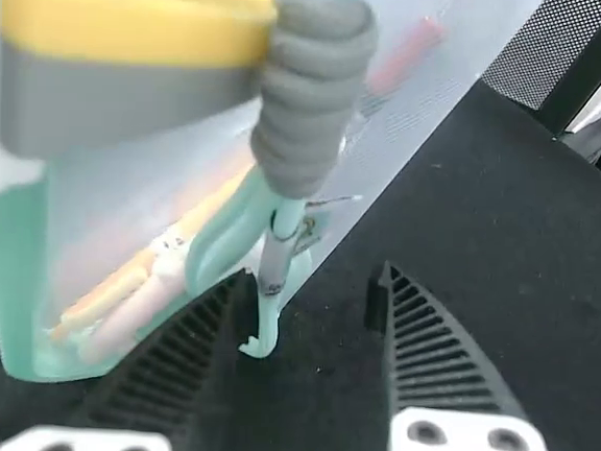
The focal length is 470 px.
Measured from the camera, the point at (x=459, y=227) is 32.0 cm away.
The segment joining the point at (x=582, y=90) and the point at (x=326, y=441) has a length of 49.7 cm.
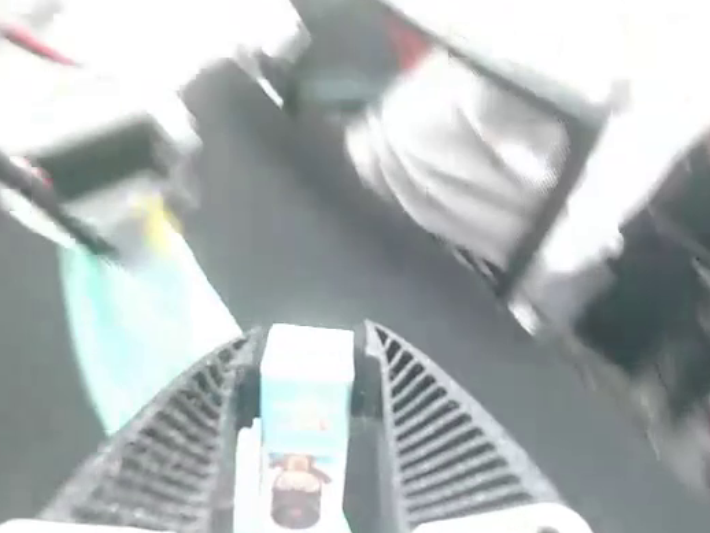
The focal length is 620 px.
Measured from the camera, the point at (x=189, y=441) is 9.4 cm away.
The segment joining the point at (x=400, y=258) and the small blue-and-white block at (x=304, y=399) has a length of 41.7 cm.
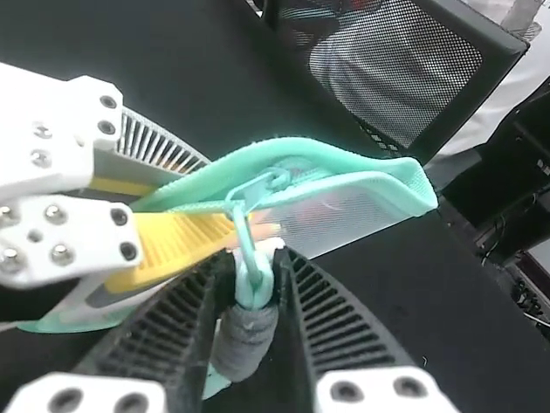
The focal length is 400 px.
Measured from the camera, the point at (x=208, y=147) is 40.9 cm away.
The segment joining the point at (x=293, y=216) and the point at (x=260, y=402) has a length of 18.8 cm.
